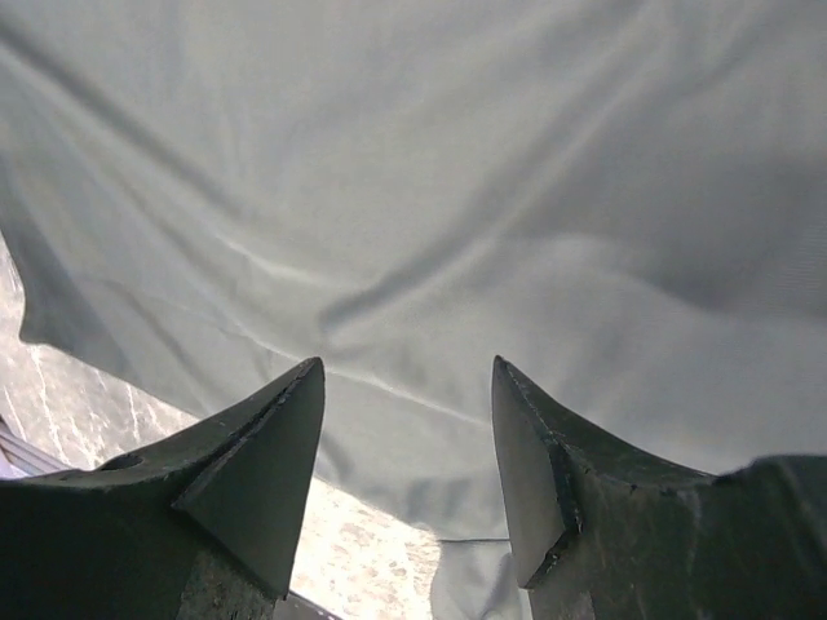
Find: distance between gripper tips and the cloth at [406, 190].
8.2 cm in a straight line.
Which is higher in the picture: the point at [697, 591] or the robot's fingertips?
The robot's fingertips are higher in the picture.
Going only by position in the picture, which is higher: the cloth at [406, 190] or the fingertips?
In the picture, the cloth at [406, 190] appears higher than the fingertips.
